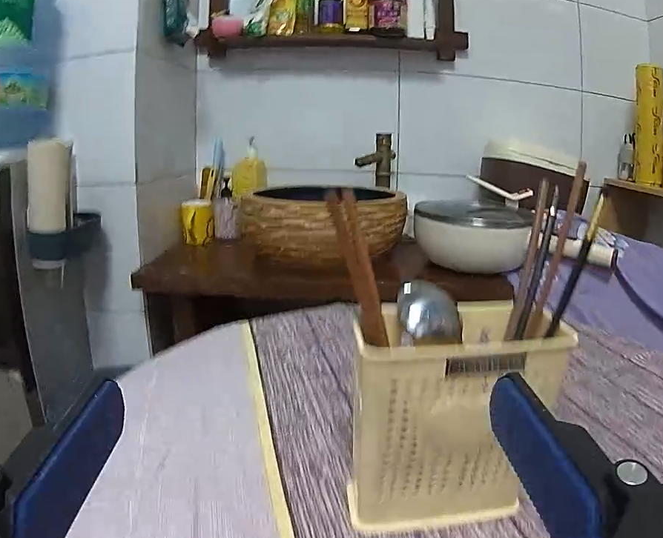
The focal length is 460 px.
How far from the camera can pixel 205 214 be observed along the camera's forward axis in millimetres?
1148

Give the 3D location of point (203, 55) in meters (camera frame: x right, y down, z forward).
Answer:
(-0.367, -0.618, 1.188)

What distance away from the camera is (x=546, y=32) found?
1.142 m

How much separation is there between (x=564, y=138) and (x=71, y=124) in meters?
1.350

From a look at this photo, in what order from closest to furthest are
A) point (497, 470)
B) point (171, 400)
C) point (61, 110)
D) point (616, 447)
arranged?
point (497, 470), point (616, 447), point (171, 400), point (61, 110)

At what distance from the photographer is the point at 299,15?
3.574 ft

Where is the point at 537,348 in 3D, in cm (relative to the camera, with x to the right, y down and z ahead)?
(12.3, 4.8, 25.1)

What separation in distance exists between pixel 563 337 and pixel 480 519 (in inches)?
6.02

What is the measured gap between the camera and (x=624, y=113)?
119.6cm

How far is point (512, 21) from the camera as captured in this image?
113.9cm

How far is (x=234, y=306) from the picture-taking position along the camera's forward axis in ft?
3.267

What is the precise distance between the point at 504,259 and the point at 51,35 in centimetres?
106.5

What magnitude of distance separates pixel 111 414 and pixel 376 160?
3.661ft

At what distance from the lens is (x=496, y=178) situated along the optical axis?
1074 mm

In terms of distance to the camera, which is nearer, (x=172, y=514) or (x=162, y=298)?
(x=172, y=514)

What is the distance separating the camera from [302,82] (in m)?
1.209

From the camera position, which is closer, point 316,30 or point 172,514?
point 172,514

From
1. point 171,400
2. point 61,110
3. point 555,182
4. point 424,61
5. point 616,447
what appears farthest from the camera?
point 424,61

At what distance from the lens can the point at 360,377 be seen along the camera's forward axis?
0.849ft

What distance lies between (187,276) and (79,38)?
59.4 centimetres

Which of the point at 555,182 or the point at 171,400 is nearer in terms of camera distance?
the point at 171,400

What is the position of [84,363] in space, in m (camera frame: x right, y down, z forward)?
(-0.598, 0.239, 0.985)

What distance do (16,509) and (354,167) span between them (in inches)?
49.70
